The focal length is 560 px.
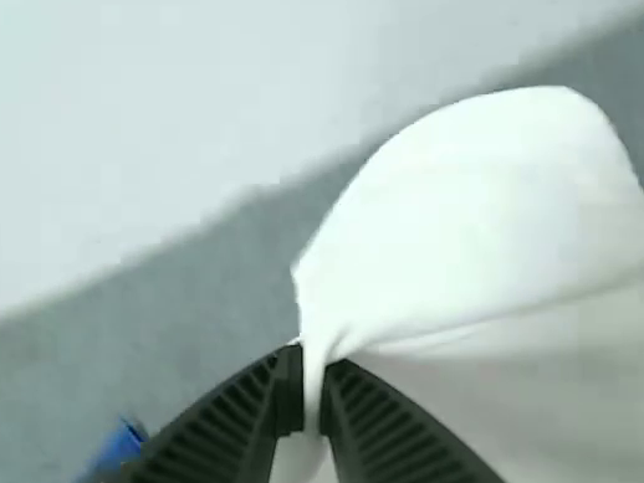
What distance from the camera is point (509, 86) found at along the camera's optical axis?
475 millimetres

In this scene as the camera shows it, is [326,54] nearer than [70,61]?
No

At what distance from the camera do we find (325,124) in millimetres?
503

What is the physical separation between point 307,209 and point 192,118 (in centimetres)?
12.2

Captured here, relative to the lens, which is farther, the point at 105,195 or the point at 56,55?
the point at 105,195

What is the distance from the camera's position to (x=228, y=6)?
0.41 m

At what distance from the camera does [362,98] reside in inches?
19.43

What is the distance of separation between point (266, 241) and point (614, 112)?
0.29 metres

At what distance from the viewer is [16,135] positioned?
0.44 metres

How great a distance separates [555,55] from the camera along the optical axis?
472 mm

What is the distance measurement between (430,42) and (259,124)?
0.16m

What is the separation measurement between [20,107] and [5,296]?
23.2 centimetres

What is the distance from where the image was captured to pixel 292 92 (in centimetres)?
47.5

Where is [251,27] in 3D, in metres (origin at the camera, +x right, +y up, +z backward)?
(-0.052, 0.158, -0.425)

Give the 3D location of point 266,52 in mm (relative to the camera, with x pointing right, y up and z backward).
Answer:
(-43, 146, -443)

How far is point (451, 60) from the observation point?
483 mm

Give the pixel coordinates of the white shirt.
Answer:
[500,250]

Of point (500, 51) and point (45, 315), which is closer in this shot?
point (500, 51)
